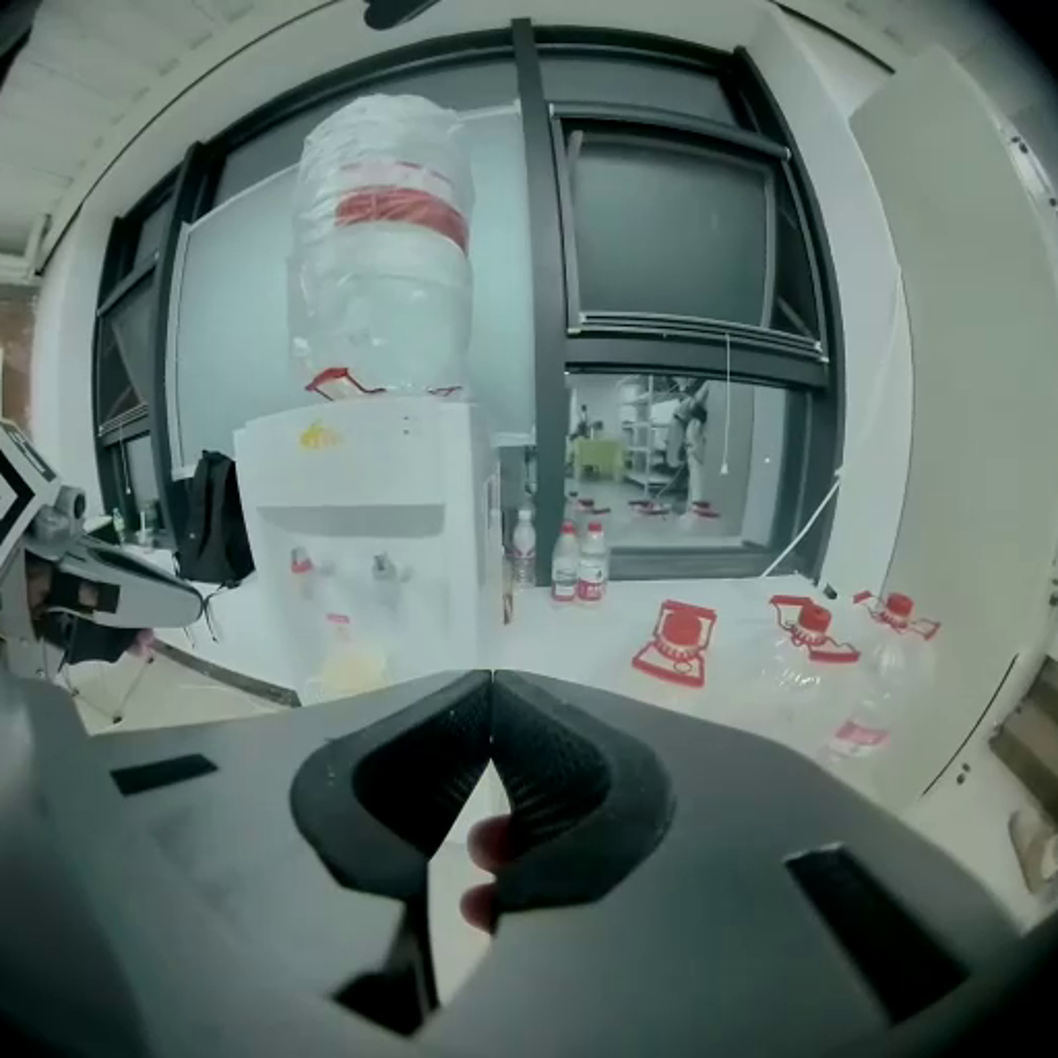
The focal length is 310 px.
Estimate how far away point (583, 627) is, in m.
0.700
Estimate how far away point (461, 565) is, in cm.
31.6
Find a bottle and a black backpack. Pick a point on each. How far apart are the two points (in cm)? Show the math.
Bottle: at (594, 561), depth ≈ 71.1 cm
Black backpack: at (211, 548), depth ≈ 89.0 cm
Gap in the image plane ≈ 123.4 cm
Depth gap = 89.0 - 71.1 = 17.9 cm
Total distance = sqrt(gap in the image plane^2 + depth gap^2) = sqrt(123.4^2 + 17.9^2) = 124.7 cm
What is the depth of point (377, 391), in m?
0.350
